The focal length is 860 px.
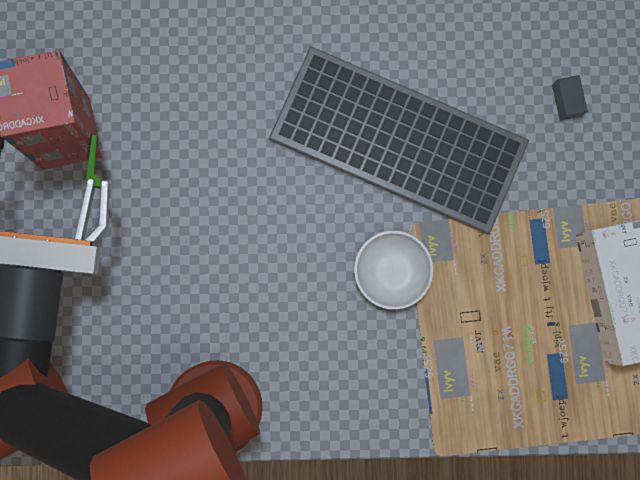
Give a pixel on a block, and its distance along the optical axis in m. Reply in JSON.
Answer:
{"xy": [569, 97], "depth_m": 1.069}

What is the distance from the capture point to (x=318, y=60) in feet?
3.546

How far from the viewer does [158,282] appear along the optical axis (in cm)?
107.6

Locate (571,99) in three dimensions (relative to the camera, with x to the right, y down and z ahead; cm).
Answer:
(31.3, -17.5, 106.8)

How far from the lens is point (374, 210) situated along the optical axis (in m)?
1.085

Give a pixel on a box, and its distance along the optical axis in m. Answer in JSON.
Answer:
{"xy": [45, 110], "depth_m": 0.834}

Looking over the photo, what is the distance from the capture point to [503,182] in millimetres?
1071

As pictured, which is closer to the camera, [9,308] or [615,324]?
[9,308]

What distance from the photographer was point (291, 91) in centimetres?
108.0

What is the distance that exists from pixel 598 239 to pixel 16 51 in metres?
0.762

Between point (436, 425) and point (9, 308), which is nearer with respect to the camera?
point (9, 308)

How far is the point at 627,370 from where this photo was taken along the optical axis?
41.96 inches

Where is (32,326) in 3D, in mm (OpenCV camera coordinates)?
(-294, 89, 879)

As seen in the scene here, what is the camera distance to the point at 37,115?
832mm

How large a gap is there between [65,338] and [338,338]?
1.116 ft

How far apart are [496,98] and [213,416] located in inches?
23.37

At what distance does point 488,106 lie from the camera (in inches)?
43.19

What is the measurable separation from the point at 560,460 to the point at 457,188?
114.3 cm

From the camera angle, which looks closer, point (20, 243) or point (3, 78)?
point (3, 78)
